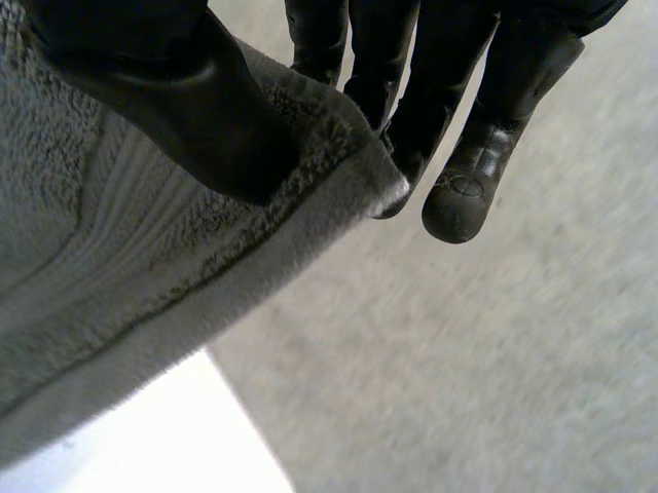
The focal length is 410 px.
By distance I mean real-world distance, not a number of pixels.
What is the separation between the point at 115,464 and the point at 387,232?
51.0 centimetres

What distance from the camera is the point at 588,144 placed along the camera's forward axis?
0.653 meters

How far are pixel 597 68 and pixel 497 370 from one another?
1.717 feet

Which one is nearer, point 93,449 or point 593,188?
point 93,449

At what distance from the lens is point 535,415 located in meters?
0.691

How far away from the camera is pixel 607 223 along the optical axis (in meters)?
0.656

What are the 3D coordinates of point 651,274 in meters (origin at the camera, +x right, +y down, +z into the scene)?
(0.530, 0.051, 0.652)

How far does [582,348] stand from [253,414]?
0.593m

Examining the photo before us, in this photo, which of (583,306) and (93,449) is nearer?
(93,449)

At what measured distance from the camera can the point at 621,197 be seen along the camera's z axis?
651 mm

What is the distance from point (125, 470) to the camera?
0.481 meters

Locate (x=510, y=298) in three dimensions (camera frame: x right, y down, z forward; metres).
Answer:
(0.314, 0.094, 0.686)

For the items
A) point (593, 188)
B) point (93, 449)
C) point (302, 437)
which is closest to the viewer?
point (93, 449)

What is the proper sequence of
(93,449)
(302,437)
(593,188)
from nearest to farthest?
(93,449)
(593,188)
(302,437)

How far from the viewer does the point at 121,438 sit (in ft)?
1.654

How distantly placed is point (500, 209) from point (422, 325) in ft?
0.783

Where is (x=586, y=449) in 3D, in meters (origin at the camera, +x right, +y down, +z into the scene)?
(0.444, 0.351, 0.682)

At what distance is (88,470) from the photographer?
0.445 m

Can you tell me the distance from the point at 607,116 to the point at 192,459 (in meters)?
0.831

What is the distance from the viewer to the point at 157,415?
575 millimetres

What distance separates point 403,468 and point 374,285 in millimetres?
341

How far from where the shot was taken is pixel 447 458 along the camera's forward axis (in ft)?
2.352
